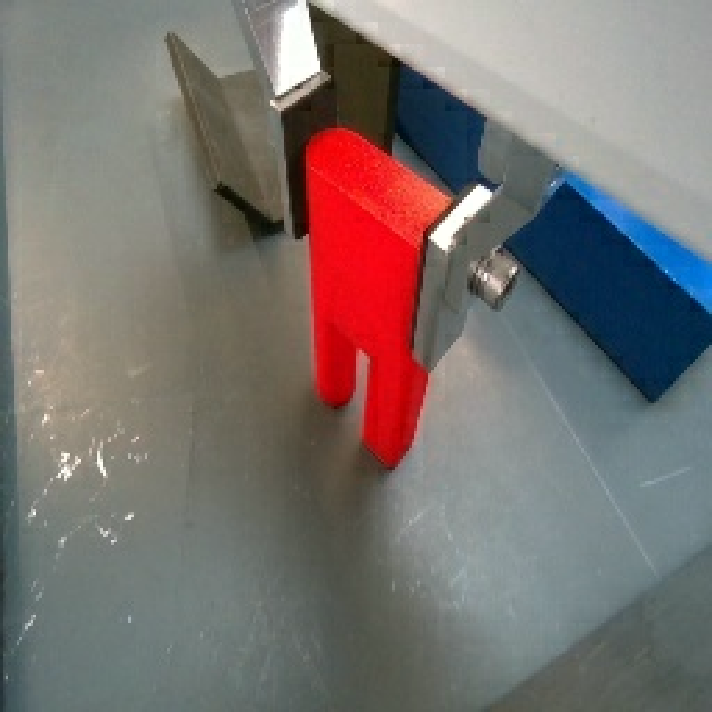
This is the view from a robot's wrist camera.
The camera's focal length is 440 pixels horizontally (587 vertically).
deeper object, the point at column 229, row 218 vs the point at column 635, row 579 ... the point at column 229, row 218
farther object (the point at column 474, row 157 | the point at column 126, row 613) ... the point at column 474, row 157
the point at column 635, row 579 / the point at column 79, row 607 distance ... 22.8 cm
